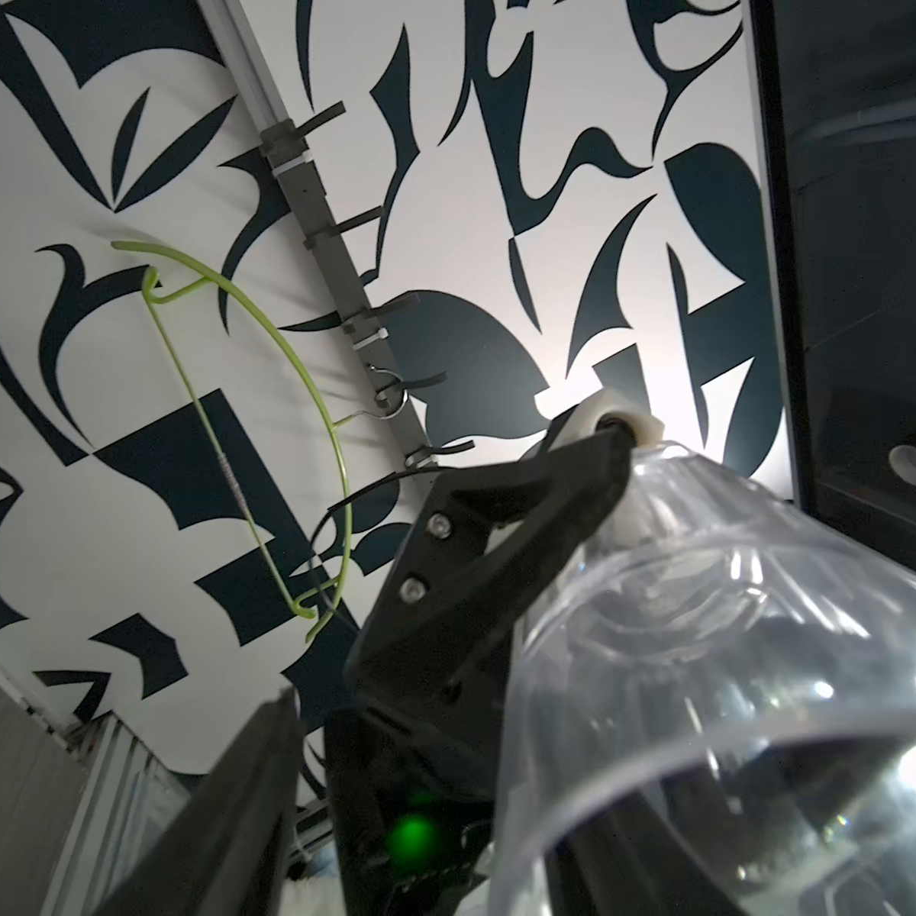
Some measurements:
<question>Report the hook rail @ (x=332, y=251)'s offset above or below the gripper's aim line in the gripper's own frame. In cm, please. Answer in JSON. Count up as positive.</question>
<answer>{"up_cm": 2}</answer>
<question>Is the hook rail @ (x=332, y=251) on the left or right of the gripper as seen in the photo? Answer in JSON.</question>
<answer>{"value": "left"}</answer>
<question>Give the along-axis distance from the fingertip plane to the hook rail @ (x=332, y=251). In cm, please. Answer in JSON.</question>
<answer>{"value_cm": 44}</answer>
